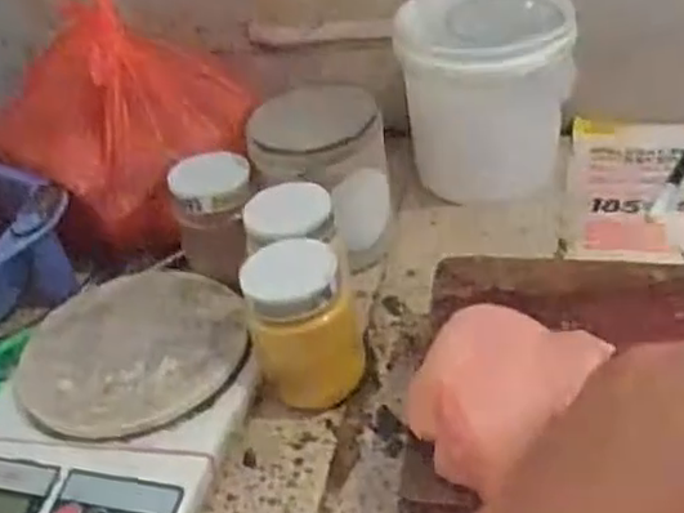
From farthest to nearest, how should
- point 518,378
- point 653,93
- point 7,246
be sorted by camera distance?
1. point 653,93
2. point 7,246
3. point 518,378

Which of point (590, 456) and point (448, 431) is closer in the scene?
point (590, 456)

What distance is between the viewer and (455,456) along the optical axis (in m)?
0.37

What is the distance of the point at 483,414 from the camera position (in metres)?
0.36

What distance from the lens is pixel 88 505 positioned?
1.389 ft

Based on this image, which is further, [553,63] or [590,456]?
[553,63]

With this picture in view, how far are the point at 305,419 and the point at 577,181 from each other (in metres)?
0.28

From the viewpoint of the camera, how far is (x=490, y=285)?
18.68 inches

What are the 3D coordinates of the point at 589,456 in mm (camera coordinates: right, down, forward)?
(90, 73, 304)

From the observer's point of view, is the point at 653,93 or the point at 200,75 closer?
the point at 200,75

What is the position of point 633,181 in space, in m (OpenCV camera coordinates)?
(0.211, -0.055, 0.606)

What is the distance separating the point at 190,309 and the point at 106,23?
0.735 ft

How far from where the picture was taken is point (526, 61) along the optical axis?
0.55 m

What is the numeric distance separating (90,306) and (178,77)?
17.4 cm

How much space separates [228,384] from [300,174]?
5.40 inches

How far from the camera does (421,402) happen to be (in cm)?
38.8

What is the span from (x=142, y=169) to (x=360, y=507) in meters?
0.29

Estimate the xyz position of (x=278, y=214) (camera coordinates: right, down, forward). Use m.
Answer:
(-0.037, -0.025, 0.495)

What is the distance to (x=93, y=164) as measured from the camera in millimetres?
581

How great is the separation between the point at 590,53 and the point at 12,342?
0.52 m

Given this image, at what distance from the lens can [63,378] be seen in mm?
474

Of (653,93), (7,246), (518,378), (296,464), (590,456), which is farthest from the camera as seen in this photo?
(653,93)

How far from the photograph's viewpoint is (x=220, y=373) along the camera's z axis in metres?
0.47
